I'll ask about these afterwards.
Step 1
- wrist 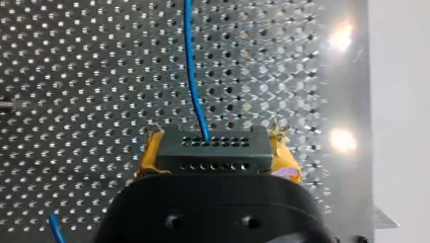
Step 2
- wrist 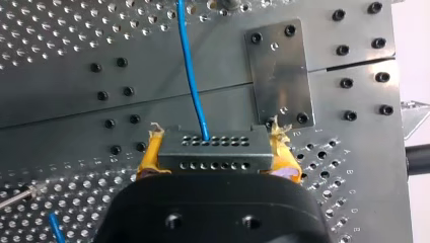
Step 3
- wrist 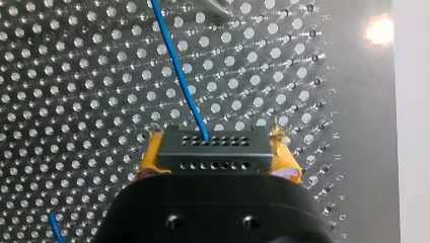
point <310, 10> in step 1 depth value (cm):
33.2
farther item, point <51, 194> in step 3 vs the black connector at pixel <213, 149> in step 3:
point <51, 194> in step 3
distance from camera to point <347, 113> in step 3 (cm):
26.7
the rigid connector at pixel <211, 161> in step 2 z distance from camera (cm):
11.3
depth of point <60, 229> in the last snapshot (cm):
35.4
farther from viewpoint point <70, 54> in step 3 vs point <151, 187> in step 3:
point <70, 54> in step 3
